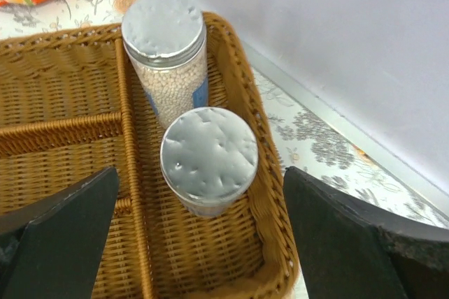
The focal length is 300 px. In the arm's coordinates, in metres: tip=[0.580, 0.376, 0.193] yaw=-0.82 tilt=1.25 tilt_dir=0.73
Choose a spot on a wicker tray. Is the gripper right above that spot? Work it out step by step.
Wicker tray: pixel (28, 114)
Spot straight below the gripper: (198, 181)
Offset right in the image ≈ -0.191 m
Offset up in the image ≈ 0.111 m
Image right, in the arm's axes = (cos(yaw), sin(yaw)) = (cos(-0.82), sin(-0.82)) = (0.682, -0.731)
Image up, in the arm's axes = (-sin(yaw), cos(yaw)) = (0.731, 0.682)
Move = offset right · image right + offset up · image up = -0.191 · (0.682, -0.731) + 0.111 · (0.731, 0.682) = (-0.049, 0.215) m
New position = tip + move = (0.580, 0.376) + (-0.049, 0.215) = (0.531, 0.591) m
Length of the move = √((-0.049)² + 0.215²) = 0.221 m
Lined up (within 0.02 m)? 0.221 ≥ 0.02, so no
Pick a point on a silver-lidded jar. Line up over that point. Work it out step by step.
Silver-lidded jar: pixel (164, 28)
Spot straight below the gripper: (198, 181)
Offset right in the image ≈ -0.023 m
Offset up in the image ≈ 0.105 m
Image right, in the arm's axes = (cos(yaw), sin(yaw)) = (cos(-0.82), sin(-0.82)) = (0.682, -0.731)
Image up, in the arm's axes = (-sin(yaw), cos(yaw)) = (0.731, 0.682)
Move = offset right · image right + offset up · image up = -0.023 · (0.682, -0.731) + 0.105 · (0.731, 0.682) = (0.061, 0.088) m
New position = tip + move = (0.580, 0.376) + (0.061, 0.088) = (0.641, 0.464) m
Length of the move = √(0.061² + 0.088²) = 0.107 m
Lined up before moving (within 0.02 m)? 0.107 ≥ 0.02, so no
